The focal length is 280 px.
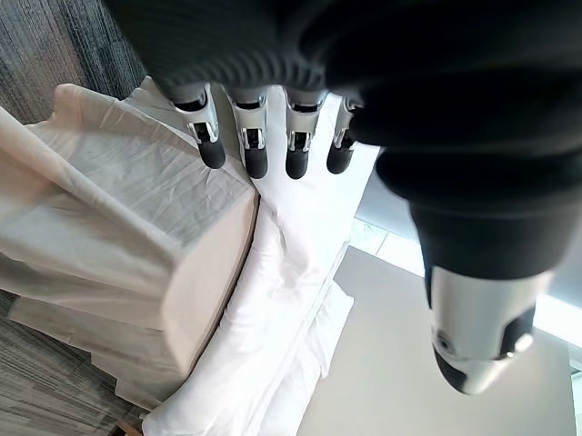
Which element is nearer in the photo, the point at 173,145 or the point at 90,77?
the point at 173,145

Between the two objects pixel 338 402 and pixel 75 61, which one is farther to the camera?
pixel 338 402

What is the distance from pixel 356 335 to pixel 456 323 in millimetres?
1476

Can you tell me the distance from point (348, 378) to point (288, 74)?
1456 millimetres

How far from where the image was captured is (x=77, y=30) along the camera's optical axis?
579 millimetres

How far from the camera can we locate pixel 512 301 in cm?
6.1

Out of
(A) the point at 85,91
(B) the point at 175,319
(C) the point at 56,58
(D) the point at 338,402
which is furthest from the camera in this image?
(D) the point at 338,402

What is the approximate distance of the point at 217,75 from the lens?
69 mm

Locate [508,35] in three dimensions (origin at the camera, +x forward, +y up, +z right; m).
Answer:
(0.039, 0.028, 0.029)

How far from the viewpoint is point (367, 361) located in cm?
137.4

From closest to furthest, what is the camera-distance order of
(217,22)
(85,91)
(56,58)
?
(217,22) → (85,91) → (56,58)

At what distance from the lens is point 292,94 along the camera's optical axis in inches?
4.49

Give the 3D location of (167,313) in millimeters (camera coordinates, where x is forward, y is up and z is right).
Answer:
(324, -91, -147)

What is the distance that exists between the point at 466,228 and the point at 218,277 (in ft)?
1.175

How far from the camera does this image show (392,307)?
1.569 m

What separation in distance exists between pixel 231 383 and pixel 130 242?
0.301 meters

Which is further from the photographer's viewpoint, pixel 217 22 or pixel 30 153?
pixel 30 153

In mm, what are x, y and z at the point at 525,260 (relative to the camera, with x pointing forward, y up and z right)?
(56, -5, 44)

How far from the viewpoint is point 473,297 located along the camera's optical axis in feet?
0.213

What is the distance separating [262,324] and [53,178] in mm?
333

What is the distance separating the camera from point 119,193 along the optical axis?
0.336 meters

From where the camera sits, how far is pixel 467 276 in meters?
0.063

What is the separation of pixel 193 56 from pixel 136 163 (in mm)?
358
